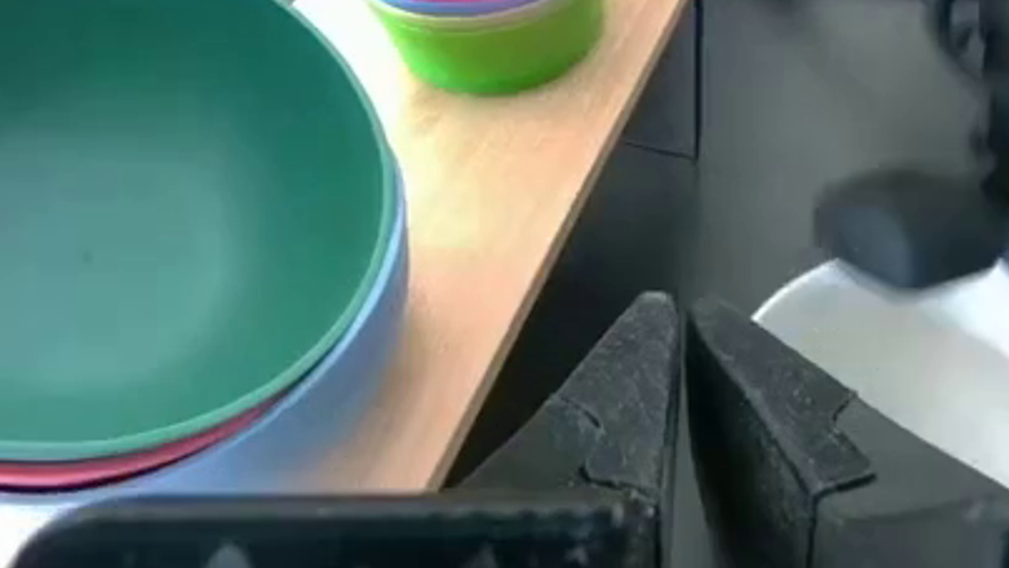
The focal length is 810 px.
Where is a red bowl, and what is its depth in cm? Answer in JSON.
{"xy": [43, 476], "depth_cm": 17.5}
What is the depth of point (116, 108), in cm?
25.2
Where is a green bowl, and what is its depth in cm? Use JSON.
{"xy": [489, 53], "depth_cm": 33.7}
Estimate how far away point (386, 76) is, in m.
0.38
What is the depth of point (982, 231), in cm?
26.3
